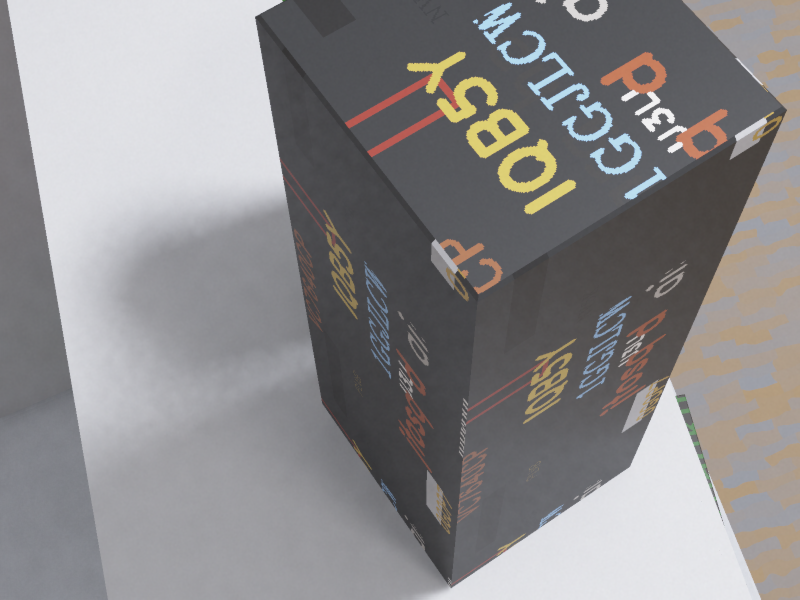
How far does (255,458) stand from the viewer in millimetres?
419

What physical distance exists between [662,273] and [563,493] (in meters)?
0.130

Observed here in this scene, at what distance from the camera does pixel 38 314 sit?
0.722 m

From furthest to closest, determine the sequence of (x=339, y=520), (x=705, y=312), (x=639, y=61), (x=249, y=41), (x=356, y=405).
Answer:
(x=705, y=312) → (x=249, y=41) → (x=339, y=520) → (x=356, y=405) → (x=639, y=61)

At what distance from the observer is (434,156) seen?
235 millimetres

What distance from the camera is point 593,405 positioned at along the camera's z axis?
1.069ft

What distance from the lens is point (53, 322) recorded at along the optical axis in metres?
0.736

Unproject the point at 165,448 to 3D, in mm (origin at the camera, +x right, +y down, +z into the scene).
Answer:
(-73, 46, 420)

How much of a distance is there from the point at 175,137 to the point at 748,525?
1063 millimetres

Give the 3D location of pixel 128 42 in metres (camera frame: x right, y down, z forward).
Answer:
(-0.098, -0.093, 0.488)

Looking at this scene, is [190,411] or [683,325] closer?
[683,325]

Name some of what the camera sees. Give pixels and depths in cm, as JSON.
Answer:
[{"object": "box", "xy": [504, 236], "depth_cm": 22.7}]

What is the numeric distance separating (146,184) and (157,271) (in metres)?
0.034

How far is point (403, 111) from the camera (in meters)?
0.239

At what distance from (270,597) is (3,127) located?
27.6 centimetres

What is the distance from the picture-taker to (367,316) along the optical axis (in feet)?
0.988

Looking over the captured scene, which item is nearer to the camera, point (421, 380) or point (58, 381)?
point (421, 380)

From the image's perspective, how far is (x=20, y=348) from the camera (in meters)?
0.744
